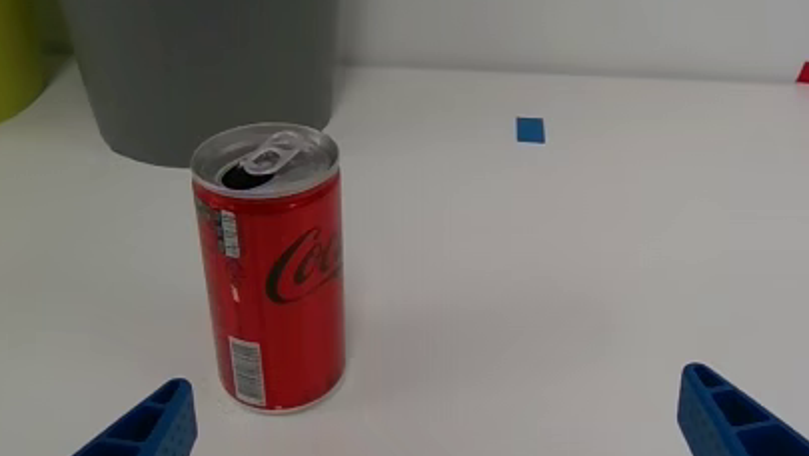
If a hook dragged the red can at (270, 217) horizontally until it reached the nearer side edge of the picture, would it move left or right?
Answer: Left.
Would the red can at (270, 217) survive a crop that discards the left half of the image?
Answer: No.
